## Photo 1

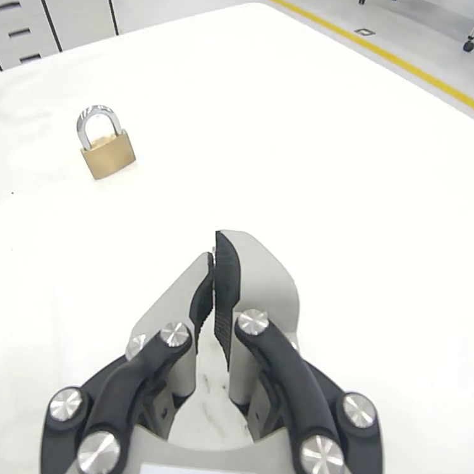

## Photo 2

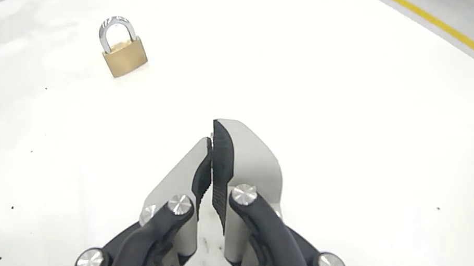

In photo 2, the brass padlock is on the left.
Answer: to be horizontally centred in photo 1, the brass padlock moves right.
